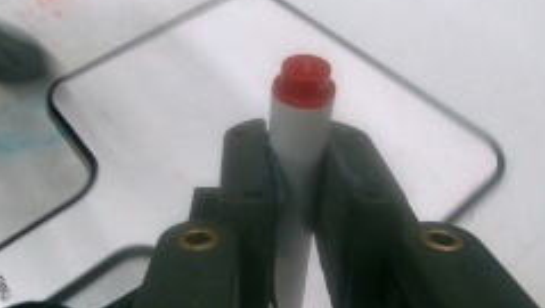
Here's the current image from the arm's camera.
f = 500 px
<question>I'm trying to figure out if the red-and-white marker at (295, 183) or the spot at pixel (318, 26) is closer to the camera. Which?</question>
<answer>red-and-white marker at (295, 183)</answer>
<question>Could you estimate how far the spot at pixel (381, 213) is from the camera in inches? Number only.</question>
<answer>3.0</answer>
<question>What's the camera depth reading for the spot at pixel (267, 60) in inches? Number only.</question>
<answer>11.4</answer>
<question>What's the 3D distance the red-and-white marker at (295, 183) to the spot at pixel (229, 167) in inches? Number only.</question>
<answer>0.5</answer>
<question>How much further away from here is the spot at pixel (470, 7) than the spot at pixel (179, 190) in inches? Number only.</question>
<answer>3.5</answer>
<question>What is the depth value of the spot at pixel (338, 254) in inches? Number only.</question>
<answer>3.3</answer>
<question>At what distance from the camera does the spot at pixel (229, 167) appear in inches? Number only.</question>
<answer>3.5</answer>
